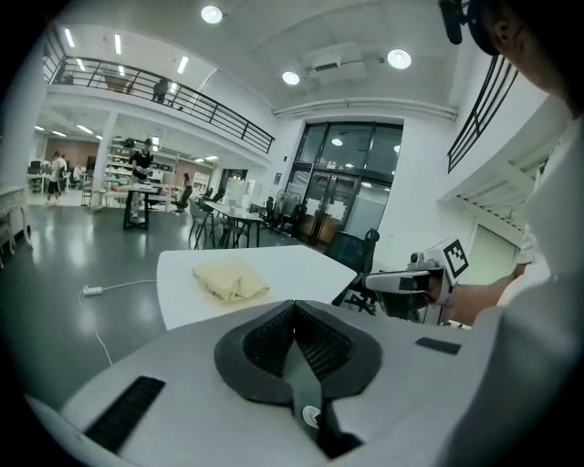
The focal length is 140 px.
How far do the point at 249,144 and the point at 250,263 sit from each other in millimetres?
5156

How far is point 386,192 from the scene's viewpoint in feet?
10.992

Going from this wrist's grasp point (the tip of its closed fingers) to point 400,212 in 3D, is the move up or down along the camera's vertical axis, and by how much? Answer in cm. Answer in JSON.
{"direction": "up", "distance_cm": 52.3}

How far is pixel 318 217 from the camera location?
4443mm

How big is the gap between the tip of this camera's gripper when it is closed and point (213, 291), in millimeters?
401

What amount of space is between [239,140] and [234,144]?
231 mm

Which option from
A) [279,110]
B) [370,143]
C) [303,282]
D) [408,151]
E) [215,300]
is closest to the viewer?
[215,300]

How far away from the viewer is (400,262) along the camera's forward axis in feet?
9.435

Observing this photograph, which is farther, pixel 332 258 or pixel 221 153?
pixel 221 153

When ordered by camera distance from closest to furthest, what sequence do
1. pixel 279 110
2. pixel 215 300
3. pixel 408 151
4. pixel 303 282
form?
pixel 215 300, pixel 303 282, pixel 408 151, pixel 279 110

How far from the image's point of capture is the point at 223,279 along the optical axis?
1.339 feet

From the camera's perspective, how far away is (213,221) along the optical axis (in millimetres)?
2277

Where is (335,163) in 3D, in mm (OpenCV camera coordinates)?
(1350, -2187, 4043)

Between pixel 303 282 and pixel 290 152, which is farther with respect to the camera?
pixel 290 152

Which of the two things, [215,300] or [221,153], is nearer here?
[215,300]

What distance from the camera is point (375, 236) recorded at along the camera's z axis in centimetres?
160.1

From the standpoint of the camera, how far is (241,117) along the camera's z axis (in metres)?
3.854

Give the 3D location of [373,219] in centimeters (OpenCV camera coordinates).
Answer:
(227.2, -35.7, 356.1)

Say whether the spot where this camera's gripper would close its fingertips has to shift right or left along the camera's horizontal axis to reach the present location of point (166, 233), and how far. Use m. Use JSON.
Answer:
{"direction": "left", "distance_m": 2.405}

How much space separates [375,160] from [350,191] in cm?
122.9

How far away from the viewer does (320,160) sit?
454.7 cm

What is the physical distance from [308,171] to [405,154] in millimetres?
3069

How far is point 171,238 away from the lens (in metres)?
2.007

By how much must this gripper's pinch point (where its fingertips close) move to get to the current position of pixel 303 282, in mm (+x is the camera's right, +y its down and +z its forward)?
(45, 205, 570)

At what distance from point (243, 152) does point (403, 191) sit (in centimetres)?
516.5

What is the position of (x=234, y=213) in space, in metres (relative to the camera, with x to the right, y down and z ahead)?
(-0.844, -0.260, 1.876)

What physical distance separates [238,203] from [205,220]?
13.500 feet
